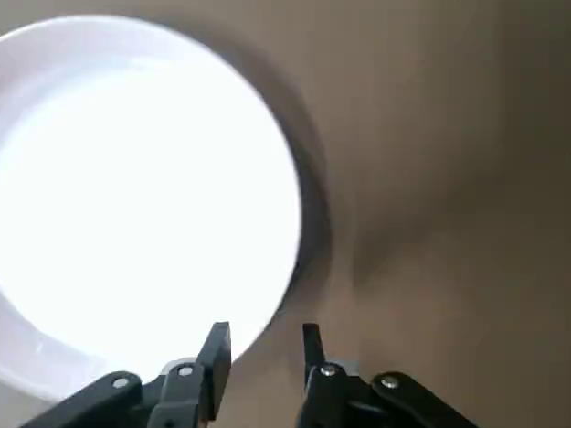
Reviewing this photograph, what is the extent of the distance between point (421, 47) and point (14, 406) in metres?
0.295

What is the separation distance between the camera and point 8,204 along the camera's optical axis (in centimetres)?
18.2

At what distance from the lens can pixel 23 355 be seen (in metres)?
0.183

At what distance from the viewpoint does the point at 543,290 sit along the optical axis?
20.0 centimetres

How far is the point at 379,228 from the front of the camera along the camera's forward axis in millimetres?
193

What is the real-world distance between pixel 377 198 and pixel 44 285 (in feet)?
0.604

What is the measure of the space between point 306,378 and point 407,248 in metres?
0.106

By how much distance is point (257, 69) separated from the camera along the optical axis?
0.183 metres

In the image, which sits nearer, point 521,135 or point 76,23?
point 76,23

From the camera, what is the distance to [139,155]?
0.182 m

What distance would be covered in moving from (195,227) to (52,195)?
0.247 feet

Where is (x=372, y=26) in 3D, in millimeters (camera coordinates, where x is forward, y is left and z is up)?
(184, -45, 98)

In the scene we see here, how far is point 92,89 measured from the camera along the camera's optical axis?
178mm

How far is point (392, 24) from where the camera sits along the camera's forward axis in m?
0.185

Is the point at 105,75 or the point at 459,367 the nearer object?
the point at 105,75

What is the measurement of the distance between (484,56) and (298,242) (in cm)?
14.2

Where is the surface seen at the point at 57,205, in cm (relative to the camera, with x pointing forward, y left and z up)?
(18.3, 11.9, 0.4)

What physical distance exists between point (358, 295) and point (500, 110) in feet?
0.418

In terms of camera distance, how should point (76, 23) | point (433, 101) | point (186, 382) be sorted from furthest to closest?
point (433, 101)
point (76, 23)
point (186, 382)

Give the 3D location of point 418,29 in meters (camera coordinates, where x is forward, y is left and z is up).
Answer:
(0.186, -0.070, 0.097)

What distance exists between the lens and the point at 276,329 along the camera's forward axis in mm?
196

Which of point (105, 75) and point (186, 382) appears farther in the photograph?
point (105, 75)

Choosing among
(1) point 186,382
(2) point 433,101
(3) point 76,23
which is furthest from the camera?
(2) point 433,101
